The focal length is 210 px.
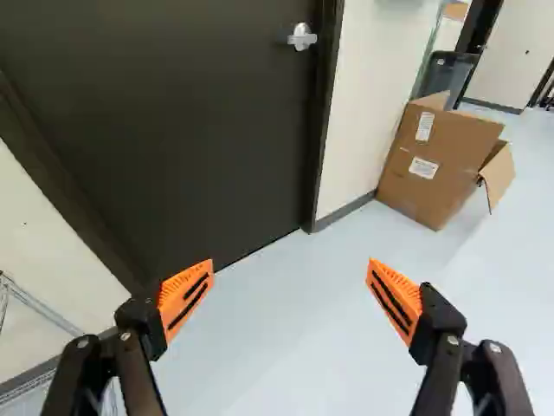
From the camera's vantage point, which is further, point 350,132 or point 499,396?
point 350,132

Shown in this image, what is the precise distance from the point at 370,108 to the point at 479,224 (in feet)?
3.668

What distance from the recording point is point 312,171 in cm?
103.4

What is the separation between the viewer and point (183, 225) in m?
0.826

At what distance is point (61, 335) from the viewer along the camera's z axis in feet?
2.245

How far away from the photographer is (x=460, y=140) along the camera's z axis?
40.62 inches

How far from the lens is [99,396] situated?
9.5 cm

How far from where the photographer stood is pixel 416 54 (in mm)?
1010

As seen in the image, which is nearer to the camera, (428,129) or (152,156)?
(152,156)

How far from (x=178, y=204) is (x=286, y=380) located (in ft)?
2.446

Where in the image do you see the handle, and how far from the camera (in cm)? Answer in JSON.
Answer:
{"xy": [303, 37], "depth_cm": 65.6}

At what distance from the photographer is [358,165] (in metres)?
1.215

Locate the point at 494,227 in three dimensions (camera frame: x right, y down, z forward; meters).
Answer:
(1.400, 0.075, 1.335)

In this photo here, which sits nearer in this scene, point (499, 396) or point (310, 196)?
point (499, 396)

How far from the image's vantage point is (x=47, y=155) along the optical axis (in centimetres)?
47.3

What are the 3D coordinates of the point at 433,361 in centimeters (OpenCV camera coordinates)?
(6.8, 6.6, 9.2)

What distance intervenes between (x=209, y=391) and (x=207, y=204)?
663 mm

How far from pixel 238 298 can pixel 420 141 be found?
51.38 inches
